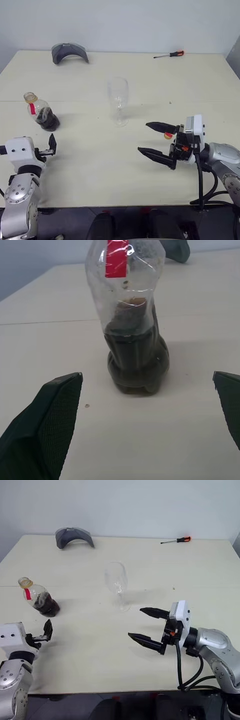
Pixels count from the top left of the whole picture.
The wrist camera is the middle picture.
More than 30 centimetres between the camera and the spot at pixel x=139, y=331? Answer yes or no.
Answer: no
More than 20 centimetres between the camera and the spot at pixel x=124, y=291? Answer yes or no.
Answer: no
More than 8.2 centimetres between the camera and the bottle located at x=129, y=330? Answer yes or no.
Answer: yes
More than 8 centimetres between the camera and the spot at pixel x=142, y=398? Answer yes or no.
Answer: yes
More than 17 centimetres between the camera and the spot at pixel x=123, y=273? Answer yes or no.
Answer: no
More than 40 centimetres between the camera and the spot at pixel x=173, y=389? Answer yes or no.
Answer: no
